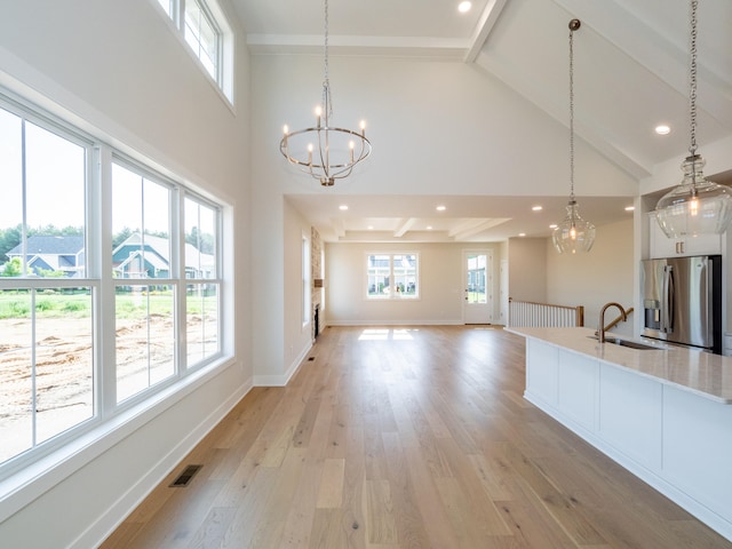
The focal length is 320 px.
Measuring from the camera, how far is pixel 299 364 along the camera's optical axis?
5.23 metres

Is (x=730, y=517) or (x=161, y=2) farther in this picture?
(x=161, y=2)

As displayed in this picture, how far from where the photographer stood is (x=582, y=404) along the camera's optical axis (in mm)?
2898

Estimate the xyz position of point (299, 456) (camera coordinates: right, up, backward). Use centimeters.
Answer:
(-53, -146, -255)

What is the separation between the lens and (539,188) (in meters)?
4.33

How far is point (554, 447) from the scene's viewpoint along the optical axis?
8.79 ft

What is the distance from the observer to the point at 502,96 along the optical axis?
4.27 m

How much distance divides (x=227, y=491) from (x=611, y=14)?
4938 mm

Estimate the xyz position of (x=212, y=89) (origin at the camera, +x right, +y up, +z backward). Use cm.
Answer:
(-148, 178, -308)

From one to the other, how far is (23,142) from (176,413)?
6.54 ft

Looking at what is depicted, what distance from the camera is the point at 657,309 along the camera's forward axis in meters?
4.06

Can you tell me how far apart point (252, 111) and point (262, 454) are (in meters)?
3.96

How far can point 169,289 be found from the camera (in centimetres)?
263

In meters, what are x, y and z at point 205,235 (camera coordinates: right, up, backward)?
(-1.66, 0.41, -3.30)

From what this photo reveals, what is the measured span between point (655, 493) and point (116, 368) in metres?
3.58

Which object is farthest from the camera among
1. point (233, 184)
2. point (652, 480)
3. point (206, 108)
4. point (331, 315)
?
point (331, 315)

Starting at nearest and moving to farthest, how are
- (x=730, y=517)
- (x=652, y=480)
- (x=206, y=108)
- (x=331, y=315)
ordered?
(x=730, y=517) → (x=652, y=480) → (x=206, y=108) → (x=331, y=315)

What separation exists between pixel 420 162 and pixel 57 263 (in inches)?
148

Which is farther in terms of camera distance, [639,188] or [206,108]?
[639,188]

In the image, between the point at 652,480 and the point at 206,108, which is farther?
the point at 206,108

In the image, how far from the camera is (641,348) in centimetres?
279

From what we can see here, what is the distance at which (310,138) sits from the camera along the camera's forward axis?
13.8 ft

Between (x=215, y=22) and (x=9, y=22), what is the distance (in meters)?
2.75
